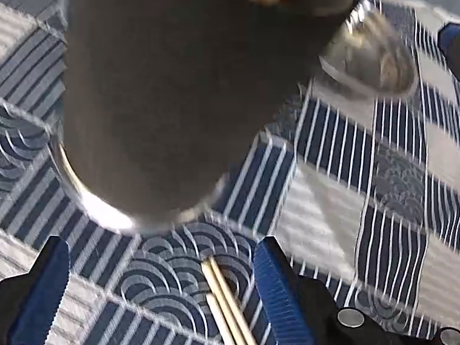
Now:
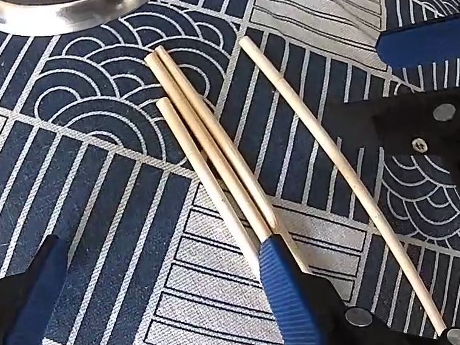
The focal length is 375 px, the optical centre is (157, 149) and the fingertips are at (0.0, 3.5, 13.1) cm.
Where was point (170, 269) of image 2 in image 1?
out of view
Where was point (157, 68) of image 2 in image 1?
[207, 272]
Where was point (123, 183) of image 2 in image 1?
out of view
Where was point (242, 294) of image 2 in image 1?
out of view
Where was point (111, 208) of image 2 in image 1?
out of view
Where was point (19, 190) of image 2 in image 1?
out of view
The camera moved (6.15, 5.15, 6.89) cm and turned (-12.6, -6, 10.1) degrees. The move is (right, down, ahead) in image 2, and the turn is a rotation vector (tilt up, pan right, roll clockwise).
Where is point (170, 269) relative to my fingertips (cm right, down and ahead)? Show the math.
Match in image 1: out of view, so can't triangulate
Depth by eye ≈ 12.7 cm
Right of the camera = (x − centre x) × depth ÷ focal length = (170 − 157) × 12.7 ÷ 375 = 0.4 cm
Down from the camera = (y − centre y) × depth ÷ focal length = (269 − 149) × 12.7 ÷ 375 = 4.1 cm
From the fingertips = (right, down, depth) − fingertips = (0.4, 4.1, 12.7) − (0.0, 3.5, 13.1) = (0.4, 0.6, -0.4) cm
Between the fingers? yes
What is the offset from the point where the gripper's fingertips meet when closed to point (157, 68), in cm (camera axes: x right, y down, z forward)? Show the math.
Match in image 1: (207, 272)
Lens distortion: too large to triangulate
Depth by eye ≈ 14.7 cm
Right of the camera = (x − centre x) × depth ÷ focal length = (157 − 157) × 14.7 ÷ 375 = 0.0 cm
Down from the camera = (y − centre y) × depth ÷ focal length = (68 − 149) × 14.7 ÷ 375 = -3.2 cm
From the fingertips = (right, down, depth) − fingertips = (0.0, -3.2, 14.7) − (0.0, 3.5, 13.1) = (0.0, -6.7, 1.6) cm
Between the fingers? no
